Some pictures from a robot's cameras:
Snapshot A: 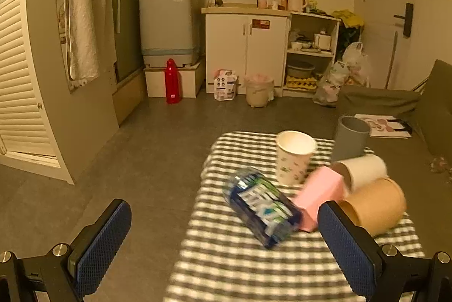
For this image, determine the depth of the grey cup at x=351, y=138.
38 cm
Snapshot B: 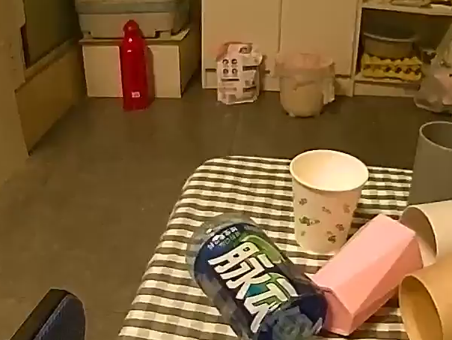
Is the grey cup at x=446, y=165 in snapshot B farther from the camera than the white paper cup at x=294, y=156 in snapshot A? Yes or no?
yes
